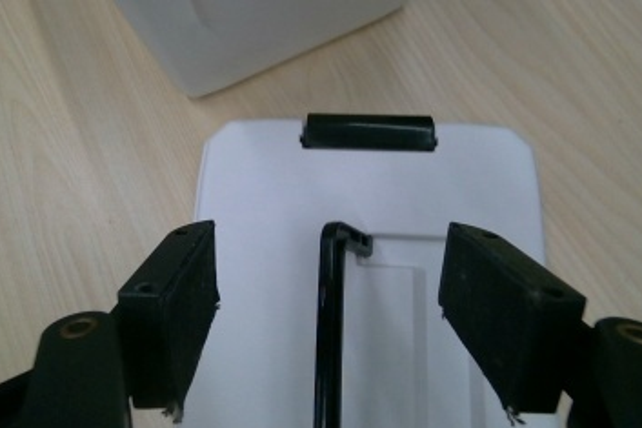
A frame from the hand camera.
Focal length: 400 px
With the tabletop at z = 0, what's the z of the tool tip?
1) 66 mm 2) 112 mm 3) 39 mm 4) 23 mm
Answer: 2
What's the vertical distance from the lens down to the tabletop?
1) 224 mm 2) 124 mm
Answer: 1
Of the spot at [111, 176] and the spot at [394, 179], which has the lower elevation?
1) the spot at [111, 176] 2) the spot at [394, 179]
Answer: 1
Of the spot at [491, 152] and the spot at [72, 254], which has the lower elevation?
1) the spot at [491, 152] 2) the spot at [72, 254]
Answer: 2
